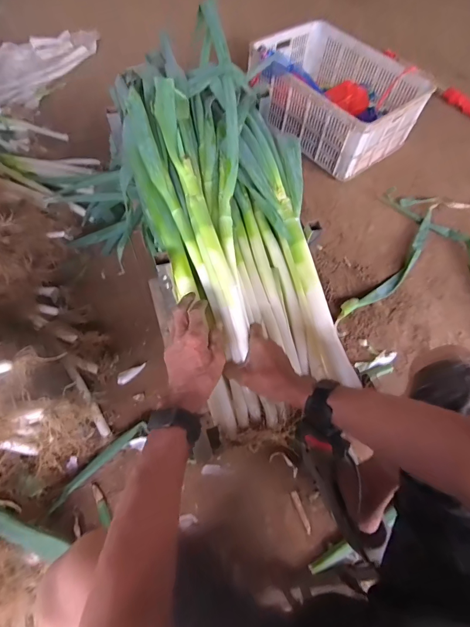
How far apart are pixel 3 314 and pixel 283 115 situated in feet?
3.698

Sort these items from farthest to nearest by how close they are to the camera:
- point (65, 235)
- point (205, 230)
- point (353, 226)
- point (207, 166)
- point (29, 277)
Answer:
point (353, 226) → point (65, 235) → point (29, 277) → point (207, 166) → point (205, 230)

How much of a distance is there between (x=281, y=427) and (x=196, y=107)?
2.006ft

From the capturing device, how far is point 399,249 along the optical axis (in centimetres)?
109.0

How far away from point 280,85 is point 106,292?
94.5cm

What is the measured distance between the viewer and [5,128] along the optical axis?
1250 mm

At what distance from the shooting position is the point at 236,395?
550 millimetres

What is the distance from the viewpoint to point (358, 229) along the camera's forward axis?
1170 mm

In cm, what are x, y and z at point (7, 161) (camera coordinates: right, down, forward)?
(-76.8, -51.5, 111.2)

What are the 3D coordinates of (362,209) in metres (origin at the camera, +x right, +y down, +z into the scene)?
(0.455, -0.374, 1.183)

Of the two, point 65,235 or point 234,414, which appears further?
point 65,235

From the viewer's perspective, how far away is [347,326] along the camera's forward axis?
989 mm

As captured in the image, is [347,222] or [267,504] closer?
[267,504]

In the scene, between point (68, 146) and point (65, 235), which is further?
point (68, 146)

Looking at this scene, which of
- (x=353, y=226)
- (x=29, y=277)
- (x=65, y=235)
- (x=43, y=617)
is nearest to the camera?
(x=43, y=617)

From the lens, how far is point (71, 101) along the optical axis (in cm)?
138.5

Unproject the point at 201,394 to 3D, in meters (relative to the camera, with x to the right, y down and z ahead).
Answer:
(-0.044, 0.105, 0.444)

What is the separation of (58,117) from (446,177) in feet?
5.305

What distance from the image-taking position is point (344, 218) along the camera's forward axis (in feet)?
3.895

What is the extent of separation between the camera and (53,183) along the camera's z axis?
1073 mm

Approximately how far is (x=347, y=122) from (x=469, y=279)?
2.049ft

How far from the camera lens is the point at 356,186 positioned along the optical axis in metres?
1.192

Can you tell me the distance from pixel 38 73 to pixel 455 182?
1811 mm
